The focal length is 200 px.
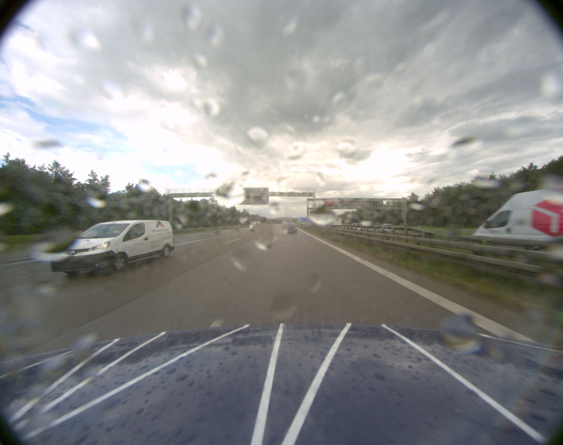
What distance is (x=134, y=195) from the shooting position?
4325cm

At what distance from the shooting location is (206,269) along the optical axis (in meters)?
7.35

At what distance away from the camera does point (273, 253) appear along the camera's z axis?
10560mm

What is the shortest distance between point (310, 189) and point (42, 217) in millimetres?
38759

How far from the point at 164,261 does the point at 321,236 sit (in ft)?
48.2

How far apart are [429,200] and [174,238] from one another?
91850 mm

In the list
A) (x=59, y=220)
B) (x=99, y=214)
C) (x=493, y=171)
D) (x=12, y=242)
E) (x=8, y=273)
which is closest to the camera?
(x=8, y=273)

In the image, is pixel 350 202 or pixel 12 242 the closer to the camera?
pixel 12 242

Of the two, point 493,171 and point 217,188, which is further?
point 493,171

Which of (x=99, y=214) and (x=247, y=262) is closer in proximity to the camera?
(x=247, y=262)

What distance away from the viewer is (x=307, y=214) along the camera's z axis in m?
55.1

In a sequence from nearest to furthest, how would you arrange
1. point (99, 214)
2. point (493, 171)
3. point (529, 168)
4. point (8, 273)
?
1. point (8, 273)
2. point (99, 214)
3. point (529, 168)
4. point (493, 171)

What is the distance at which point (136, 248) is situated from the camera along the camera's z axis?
7.56m

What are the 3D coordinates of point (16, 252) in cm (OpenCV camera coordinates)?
(-1946, 203, 1446)

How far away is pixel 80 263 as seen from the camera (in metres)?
6.13

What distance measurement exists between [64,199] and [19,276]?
2923 centimetres

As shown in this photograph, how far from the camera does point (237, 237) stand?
2323 cm

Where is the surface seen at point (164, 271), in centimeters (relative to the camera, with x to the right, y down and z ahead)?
(-433, 172, 728)

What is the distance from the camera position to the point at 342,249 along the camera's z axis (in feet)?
37.3

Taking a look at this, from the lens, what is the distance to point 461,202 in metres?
55.4

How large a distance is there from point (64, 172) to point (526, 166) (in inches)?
3352

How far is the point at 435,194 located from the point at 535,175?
31798 millimetres

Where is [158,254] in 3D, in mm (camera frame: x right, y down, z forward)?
(-5562, 1324, 8871)
